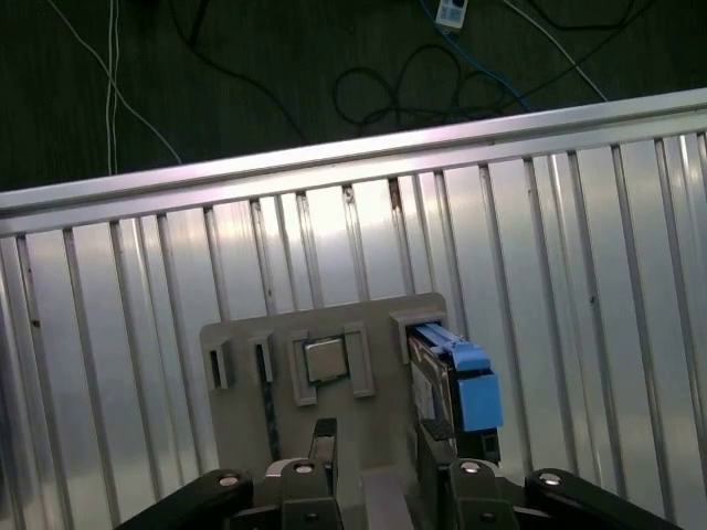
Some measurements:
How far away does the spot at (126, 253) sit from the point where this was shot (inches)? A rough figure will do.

15 in.

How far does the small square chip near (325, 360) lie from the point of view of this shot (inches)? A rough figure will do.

14 in.

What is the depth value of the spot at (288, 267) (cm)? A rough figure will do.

38 cm.

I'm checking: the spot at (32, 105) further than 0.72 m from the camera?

Yes.

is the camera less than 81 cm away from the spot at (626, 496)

Yes.

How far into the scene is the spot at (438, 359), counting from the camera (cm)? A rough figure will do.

24 cm.

